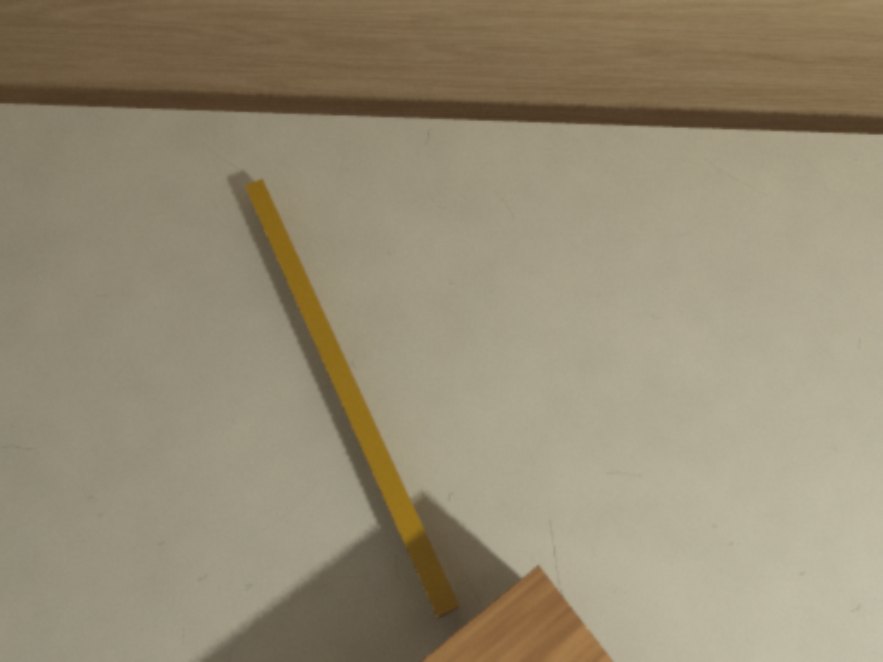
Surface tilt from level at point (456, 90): 90 degrees
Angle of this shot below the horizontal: 66 degrees
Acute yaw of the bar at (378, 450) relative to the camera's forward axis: 26 degrees
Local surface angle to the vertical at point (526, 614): 90 degrees
